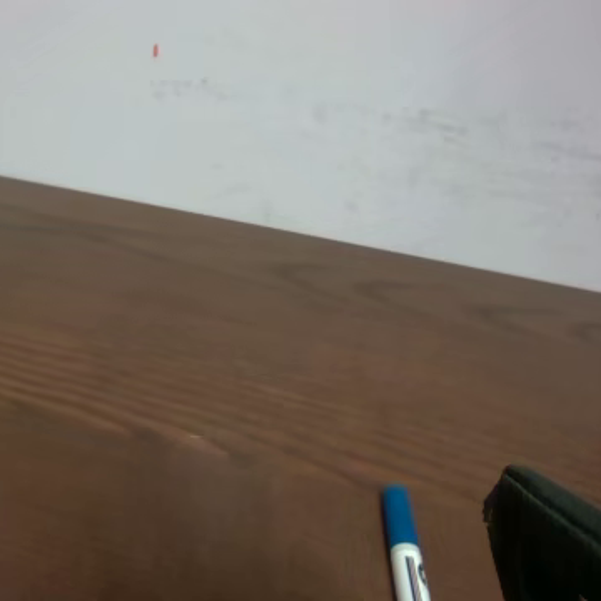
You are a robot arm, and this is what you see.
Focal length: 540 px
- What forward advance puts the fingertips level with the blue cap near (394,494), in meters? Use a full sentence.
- Along the tool axis, the blue cap near (394,494) sits beyond the tool tip by 0.151 meters.
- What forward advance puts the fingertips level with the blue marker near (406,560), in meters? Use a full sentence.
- Along the tool axis, the blue marker near (406,560) sits beyond the tool tip by 0.109 meters.
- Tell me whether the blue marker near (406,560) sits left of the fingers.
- No
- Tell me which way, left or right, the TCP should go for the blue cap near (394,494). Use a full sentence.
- With the gripper as reference, the blue cap near (394,494) sits to the right.
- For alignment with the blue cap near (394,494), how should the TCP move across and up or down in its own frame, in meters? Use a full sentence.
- Aligning the claw with the blue cap near (394,494) in the tool frame takes 0.089 meters right and 0.155 meters down.
